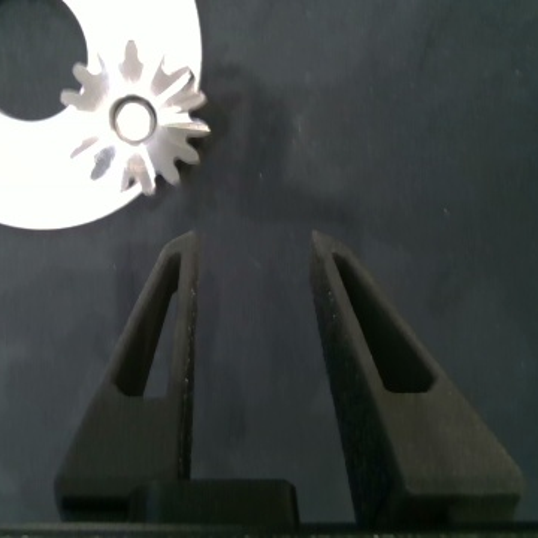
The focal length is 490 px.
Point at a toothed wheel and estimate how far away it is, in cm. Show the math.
Pixel: (135, 99)
Opposite edges: (69, 90), (193, 148)
Span in the image = sqrt((193 - 69)**2 + (148 - 90)**2) = 137 px
Actual span ~ 4.5 cm
Depth = focal length * actual span / span in the image = 490 * 4.5 / 137 = 16.1 cm
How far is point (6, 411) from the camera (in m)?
0.242
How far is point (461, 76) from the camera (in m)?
0.185
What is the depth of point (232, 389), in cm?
23.0
